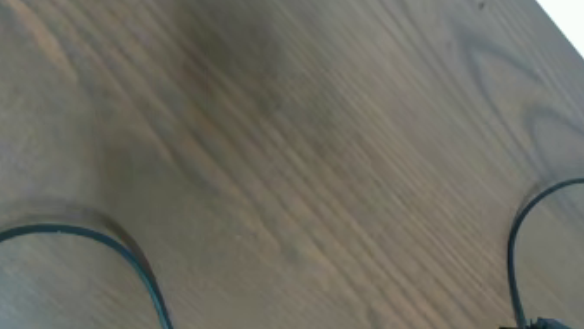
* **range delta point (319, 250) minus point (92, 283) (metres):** 0.076
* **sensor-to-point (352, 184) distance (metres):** 0.401
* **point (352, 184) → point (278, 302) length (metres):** 0.099
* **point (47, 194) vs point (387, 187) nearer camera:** point (47, 194)
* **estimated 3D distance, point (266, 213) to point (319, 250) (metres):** 0.047
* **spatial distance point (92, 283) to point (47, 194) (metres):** 0.054
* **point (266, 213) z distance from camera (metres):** 0.363
